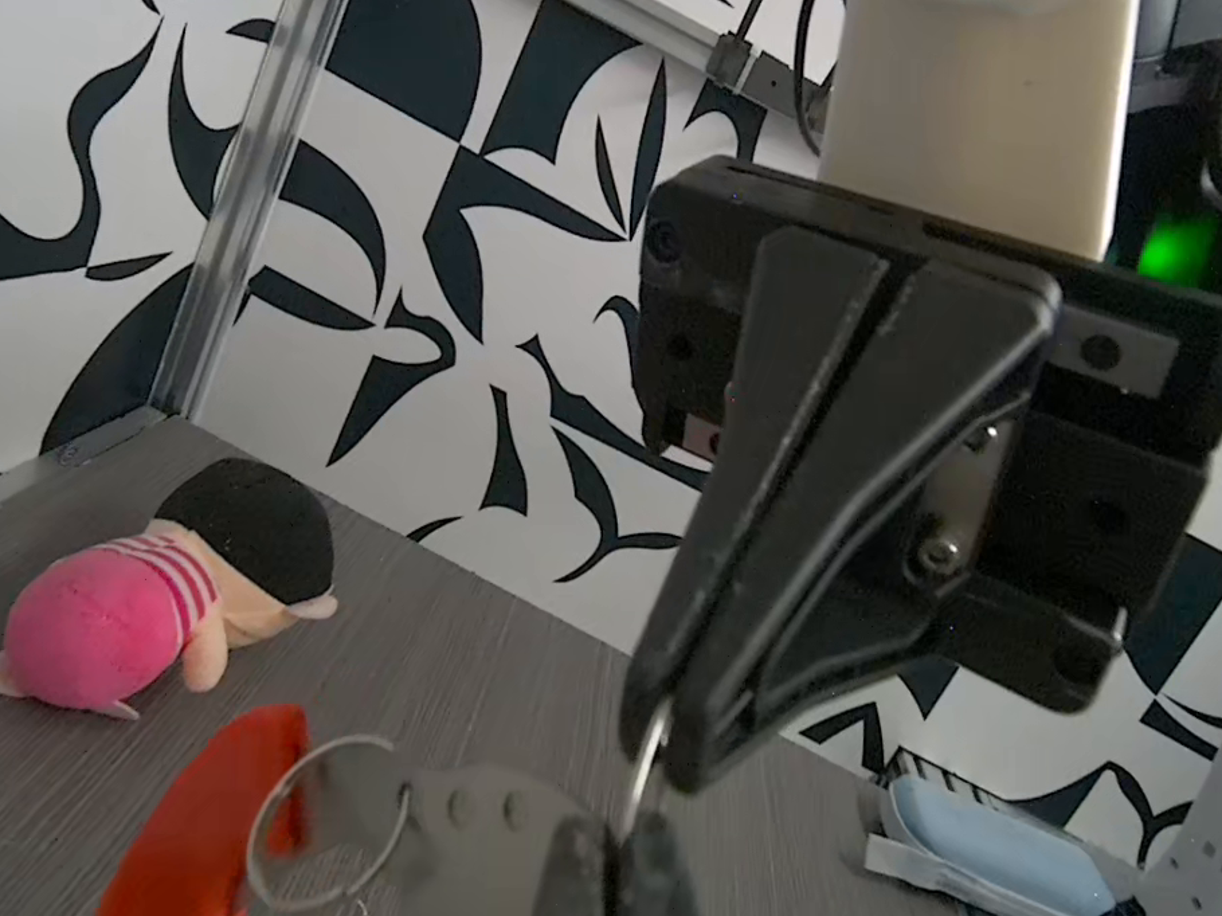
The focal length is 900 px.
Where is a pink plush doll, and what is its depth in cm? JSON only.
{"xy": [184, 590], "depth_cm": 48.6}
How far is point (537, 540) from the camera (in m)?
0.83
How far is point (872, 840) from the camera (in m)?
0.66
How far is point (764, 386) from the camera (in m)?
0.13
